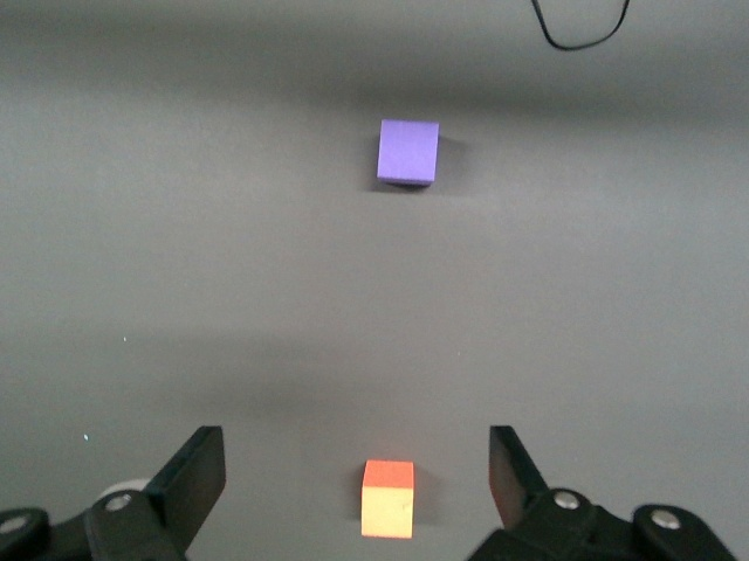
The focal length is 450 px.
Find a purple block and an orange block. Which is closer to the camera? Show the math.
Purple block: at (407, 151), depth ≈ 47.3 cm
Orange block: at (389, 498), depth ≈ 52.1 cm
Compare the depths: 47.3 < 52.1
Closer to the camera: purple block
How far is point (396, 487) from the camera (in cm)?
52.0
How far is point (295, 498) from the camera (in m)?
0.596
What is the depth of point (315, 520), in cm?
59.8
